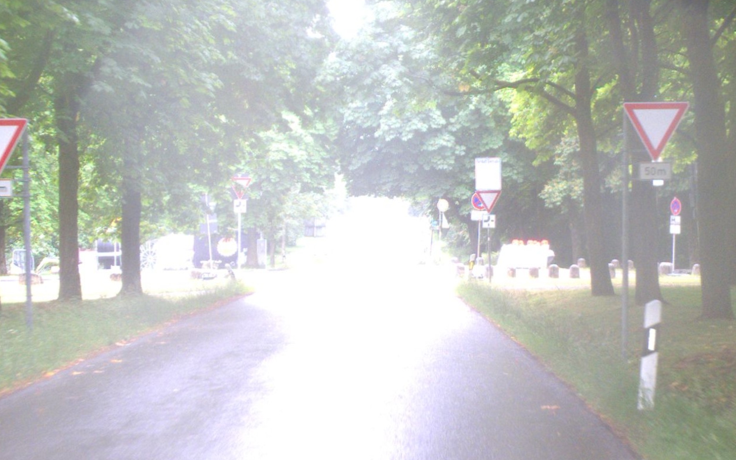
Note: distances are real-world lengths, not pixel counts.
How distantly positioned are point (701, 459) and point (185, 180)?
133 ft

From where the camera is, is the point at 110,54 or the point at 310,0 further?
the point at 310,0

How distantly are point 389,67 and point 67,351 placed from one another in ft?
94.0

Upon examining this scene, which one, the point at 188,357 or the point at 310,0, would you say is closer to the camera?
the point at 188,357

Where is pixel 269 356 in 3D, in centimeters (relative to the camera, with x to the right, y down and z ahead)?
(-115, 147, 2353)

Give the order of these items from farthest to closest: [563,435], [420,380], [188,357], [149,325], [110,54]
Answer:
[110,54], [149,325], [188,357], [420,380], [563,435]

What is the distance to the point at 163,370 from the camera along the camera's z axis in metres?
21.6

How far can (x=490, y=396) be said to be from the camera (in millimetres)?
18531

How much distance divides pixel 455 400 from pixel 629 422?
5.95ft

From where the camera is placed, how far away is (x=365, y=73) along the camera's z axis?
51.4m

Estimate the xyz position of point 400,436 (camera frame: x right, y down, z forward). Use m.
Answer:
(0.24, 1.53, 15.01)

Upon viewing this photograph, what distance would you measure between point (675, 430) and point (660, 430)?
452 millimetres

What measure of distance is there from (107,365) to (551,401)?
657cm

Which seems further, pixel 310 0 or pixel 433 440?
pixel 310 0

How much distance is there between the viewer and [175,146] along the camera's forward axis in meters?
51.2

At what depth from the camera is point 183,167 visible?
51.0 meters

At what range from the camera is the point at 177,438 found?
14.8 metres

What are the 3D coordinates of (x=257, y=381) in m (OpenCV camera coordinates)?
(-1.07, 1.46, 19.57)

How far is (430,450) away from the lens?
45.7 feet

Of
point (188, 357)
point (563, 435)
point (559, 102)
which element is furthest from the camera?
point (559, 102)

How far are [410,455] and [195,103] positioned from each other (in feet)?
109

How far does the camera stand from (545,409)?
17377 mm

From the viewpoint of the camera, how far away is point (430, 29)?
2087 inches
